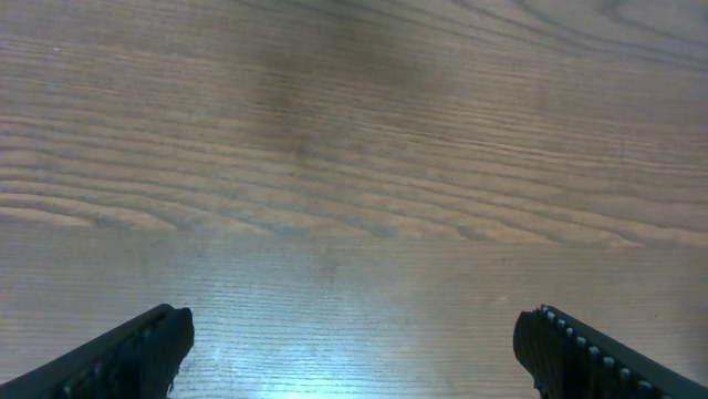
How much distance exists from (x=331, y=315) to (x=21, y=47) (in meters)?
0.319

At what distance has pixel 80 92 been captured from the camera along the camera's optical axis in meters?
0.278

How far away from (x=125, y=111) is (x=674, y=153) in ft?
1.741

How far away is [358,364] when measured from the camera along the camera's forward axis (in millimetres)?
309

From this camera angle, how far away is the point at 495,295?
33.5 cm

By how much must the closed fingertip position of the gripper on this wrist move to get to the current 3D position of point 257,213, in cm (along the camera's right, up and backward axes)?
(-8.2, 2.3, -20.3)

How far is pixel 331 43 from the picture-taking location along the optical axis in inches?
12.42

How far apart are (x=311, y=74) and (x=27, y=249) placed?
258 millimetres

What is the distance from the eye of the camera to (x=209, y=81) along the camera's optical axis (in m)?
0.296

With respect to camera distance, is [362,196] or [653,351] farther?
[653,351]

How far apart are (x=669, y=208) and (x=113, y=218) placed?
529 mm

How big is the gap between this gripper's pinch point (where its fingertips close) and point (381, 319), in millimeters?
231

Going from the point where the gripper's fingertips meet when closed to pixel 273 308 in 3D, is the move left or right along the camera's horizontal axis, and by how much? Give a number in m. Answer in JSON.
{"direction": "left", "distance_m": 0.068}

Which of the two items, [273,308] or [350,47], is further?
[350,47]

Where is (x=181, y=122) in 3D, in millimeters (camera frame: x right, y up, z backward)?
(-142, 63, -291)

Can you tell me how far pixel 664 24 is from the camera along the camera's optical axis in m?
0.382

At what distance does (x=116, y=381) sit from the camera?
66 mm

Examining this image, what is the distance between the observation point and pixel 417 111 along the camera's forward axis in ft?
1.074

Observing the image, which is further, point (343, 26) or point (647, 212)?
point (647, 212)

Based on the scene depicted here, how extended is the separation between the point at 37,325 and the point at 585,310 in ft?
1.554

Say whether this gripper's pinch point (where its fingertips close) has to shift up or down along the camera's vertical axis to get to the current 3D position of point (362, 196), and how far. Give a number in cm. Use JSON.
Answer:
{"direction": "up", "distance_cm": 3.6}

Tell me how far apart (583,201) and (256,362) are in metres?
0.342

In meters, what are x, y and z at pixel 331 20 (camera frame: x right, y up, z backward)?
(-0.022, 0.158, -0.316)

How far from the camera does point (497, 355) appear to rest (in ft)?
1.092

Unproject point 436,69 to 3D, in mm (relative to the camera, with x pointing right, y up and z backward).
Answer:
(74, 121, -332)
